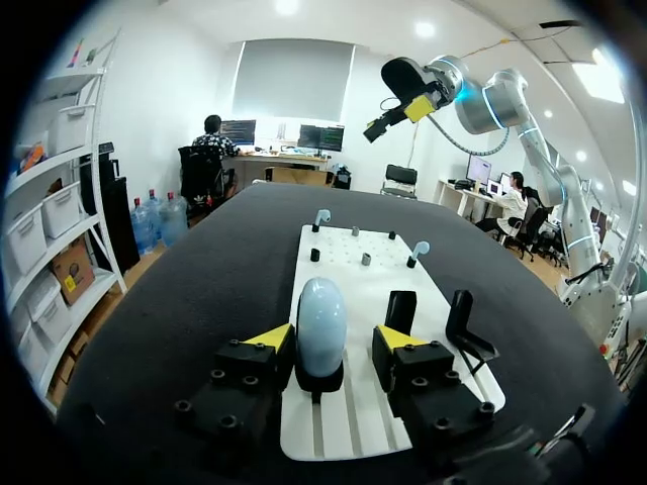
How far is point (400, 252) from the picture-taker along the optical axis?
0.956ft

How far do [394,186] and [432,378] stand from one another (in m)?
2.196

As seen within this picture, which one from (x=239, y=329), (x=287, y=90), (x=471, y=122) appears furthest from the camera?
(x=287, y=90)

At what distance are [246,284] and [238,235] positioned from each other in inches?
4.50

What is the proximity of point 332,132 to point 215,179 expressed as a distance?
4.900ft

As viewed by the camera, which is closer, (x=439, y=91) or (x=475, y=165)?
(x=439, y=91)

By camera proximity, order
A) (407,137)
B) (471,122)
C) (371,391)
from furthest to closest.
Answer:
(407,137)
(471,122)
(371,391)

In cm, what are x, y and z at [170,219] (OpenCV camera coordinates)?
(-134.3, -22.2, 136.8)

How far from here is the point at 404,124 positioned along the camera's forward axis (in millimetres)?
2473

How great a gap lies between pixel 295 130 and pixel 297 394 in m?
2.888

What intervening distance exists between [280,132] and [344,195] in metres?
2.412

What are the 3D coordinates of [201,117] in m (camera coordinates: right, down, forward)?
(-1.691, -1.656, 1.970)

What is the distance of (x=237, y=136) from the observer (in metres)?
2.222

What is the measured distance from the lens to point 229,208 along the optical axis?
38.5 centimetres

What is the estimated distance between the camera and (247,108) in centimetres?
224.9

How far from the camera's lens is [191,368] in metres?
0.106

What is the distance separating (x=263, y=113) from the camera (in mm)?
2313

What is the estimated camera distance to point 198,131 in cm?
202.0

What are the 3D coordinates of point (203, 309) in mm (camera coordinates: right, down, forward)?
(-115, 56, 157)

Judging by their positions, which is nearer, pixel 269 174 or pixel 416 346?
pixel 416 346

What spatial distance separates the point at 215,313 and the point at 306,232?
0.178m

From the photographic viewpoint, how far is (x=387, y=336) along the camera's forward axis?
0.321ft

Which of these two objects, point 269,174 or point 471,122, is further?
point 269,174
